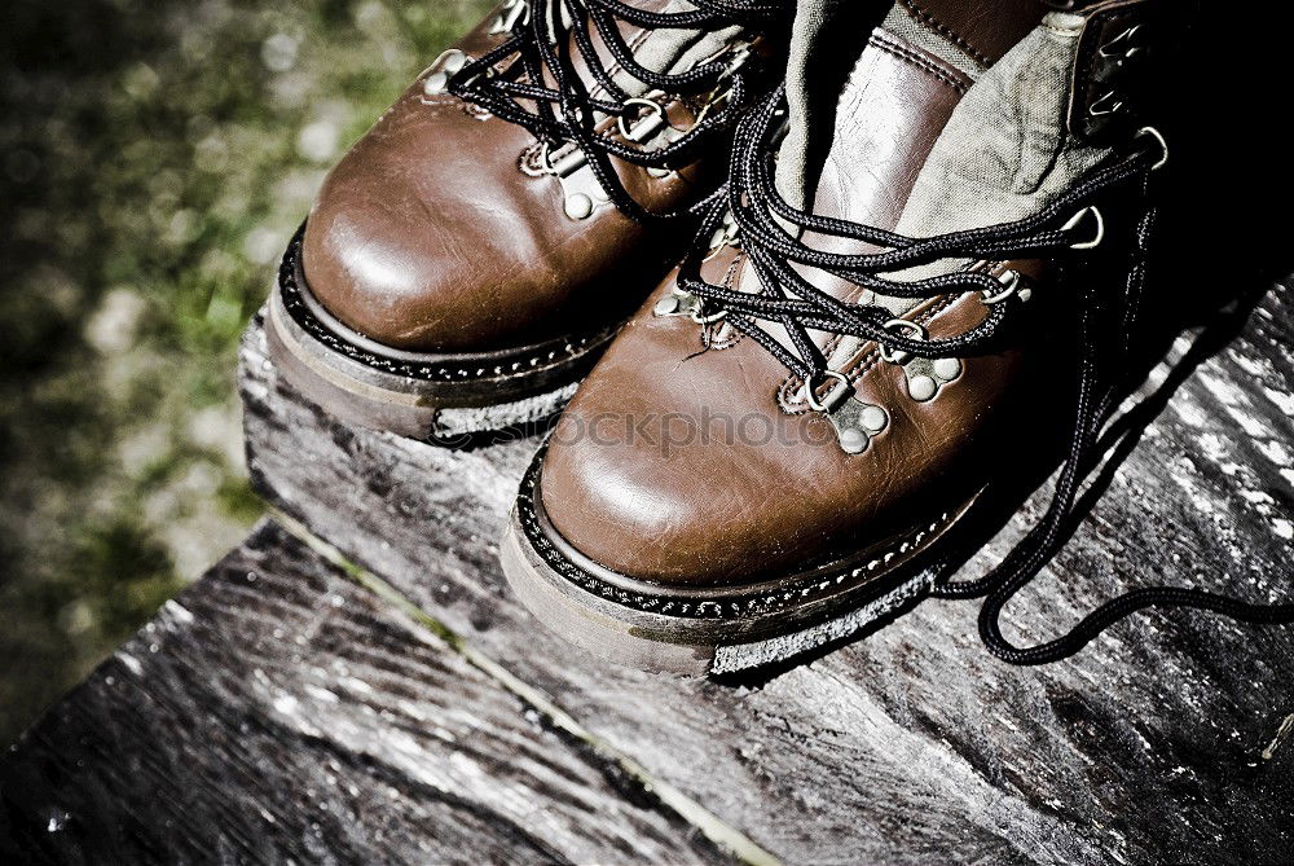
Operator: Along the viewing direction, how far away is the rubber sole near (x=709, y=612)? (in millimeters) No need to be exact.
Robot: about 406mm
